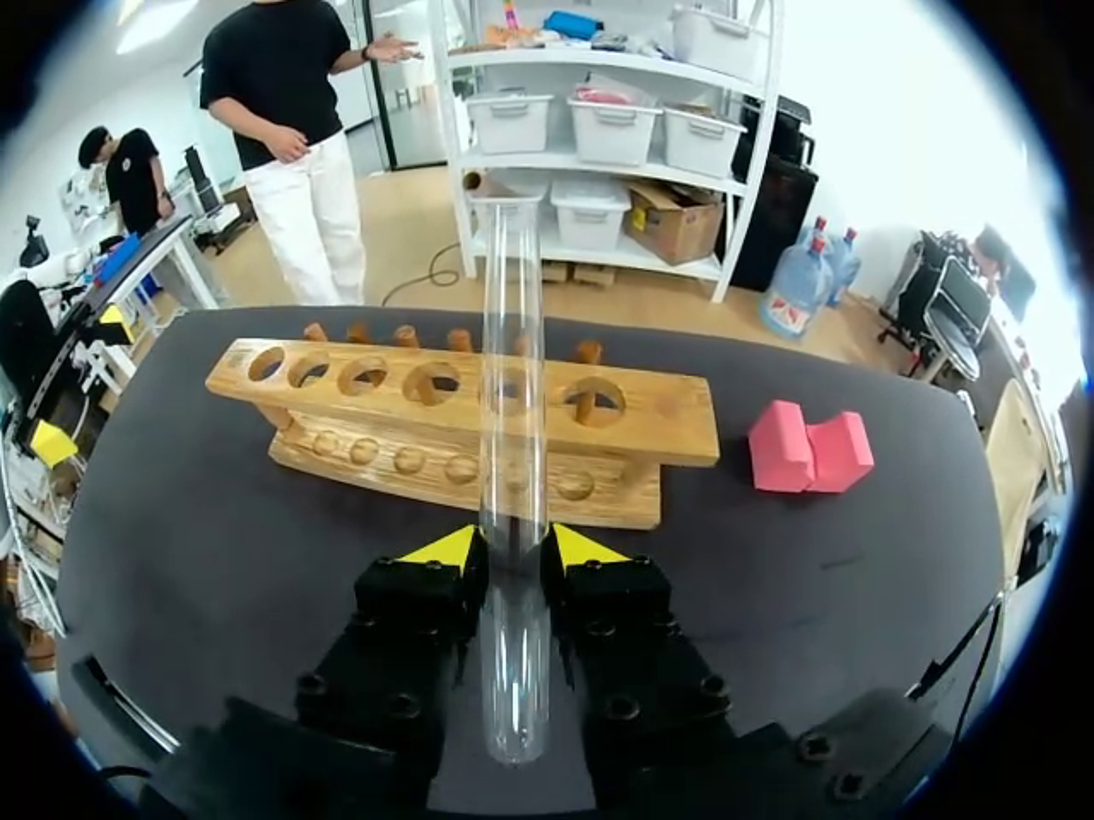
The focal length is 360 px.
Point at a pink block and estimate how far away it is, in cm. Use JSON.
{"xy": [780, 448], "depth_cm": 16.4}
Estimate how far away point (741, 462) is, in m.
0.195
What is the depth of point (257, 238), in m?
2.242
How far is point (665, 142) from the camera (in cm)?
95.0
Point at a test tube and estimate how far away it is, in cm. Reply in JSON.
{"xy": [515, 627], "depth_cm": 8.9}
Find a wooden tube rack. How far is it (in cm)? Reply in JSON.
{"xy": [373, 417], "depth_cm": 12.5}
